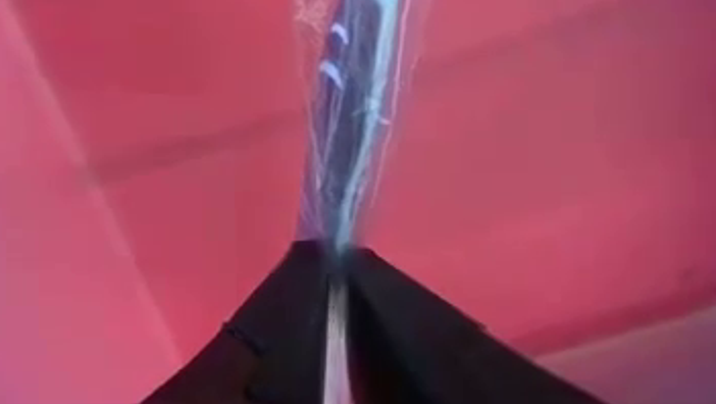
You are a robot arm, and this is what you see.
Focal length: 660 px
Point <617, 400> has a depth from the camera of 21 cm.
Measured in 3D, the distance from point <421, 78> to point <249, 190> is 5 cm.
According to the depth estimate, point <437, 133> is 16 cm from the camera.
